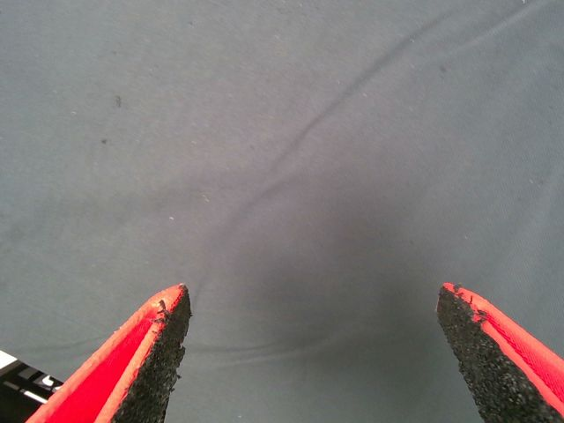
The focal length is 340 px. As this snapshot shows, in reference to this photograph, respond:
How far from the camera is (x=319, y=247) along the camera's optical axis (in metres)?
0.192

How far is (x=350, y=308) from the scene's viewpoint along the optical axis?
199 mm

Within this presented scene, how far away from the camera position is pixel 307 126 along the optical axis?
7.08 inches

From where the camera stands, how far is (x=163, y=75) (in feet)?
0.580

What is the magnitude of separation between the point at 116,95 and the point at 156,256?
0.090 m

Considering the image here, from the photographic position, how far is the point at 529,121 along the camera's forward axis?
0.576ft

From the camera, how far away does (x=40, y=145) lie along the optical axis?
0.186m

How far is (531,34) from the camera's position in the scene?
0.168 m

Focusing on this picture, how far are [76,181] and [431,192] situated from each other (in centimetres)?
19.7

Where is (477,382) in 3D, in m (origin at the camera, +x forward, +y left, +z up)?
(0.079, -0.045, -0.039)

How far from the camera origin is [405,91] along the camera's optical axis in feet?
0.574

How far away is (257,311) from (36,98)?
17.0 cm

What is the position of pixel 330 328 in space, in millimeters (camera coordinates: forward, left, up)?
(202, -27, -66)

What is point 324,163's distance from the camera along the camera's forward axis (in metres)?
0.183

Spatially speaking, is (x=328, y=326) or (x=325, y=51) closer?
(x=325, y=51)

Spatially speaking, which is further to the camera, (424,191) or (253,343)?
(253,343)

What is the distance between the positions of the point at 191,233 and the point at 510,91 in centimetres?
18.6

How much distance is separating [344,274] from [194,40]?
0.149 meters

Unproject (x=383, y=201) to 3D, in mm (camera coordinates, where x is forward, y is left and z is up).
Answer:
(186, -54, 9)

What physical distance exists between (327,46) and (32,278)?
0.708ft
